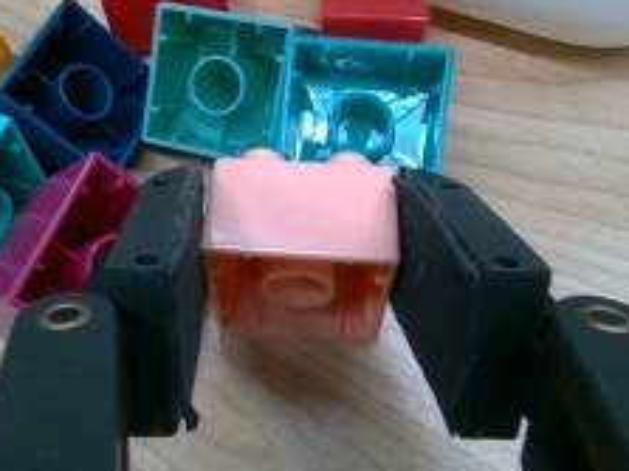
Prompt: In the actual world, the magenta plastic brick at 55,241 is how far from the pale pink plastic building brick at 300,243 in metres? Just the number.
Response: 0.049

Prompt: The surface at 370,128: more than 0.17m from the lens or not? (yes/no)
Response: No.

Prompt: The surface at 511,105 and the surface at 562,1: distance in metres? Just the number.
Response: 0.026

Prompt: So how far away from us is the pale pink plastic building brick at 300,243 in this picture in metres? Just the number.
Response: 0.091

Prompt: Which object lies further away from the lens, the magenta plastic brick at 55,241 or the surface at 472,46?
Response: surface at 472,46

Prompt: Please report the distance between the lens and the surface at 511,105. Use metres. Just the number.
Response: 0.155

